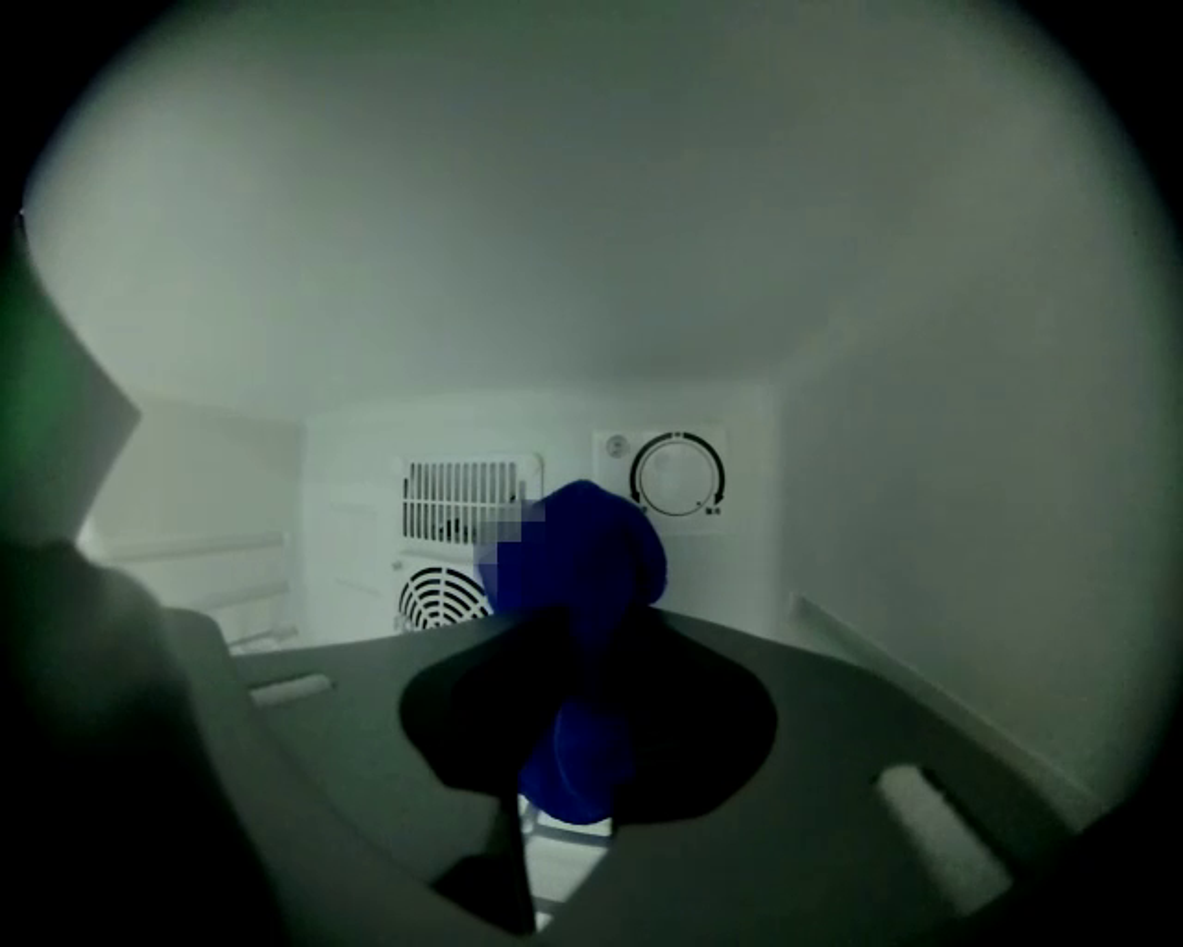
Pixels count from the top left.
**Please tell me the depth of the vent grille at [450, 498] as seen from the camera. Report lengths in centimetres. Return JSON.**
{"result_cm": 14.8}

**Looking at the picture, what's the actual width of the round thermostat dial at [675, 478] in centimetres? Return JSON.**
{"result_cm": 3.6}

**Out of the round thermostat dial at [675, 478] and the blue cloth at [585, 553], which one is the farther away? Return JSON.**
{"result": "round thermostat dial"}

